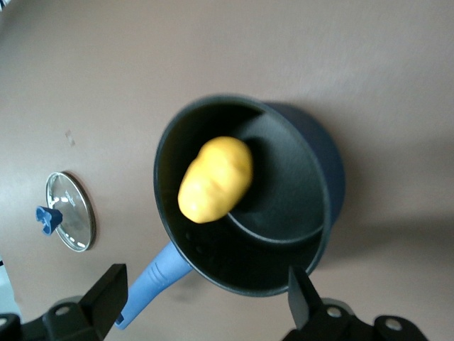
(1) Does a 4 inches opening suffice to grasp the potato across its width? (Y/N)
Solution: Y
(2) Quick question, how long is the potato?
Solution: around 3.6 inches
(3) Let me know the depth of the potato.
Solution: around 10.1 inches
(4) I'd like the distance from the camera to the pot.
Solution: around 11.1 inches
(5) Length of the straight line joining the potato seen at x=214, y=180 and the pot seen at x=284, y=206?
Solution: around 3.1 inches
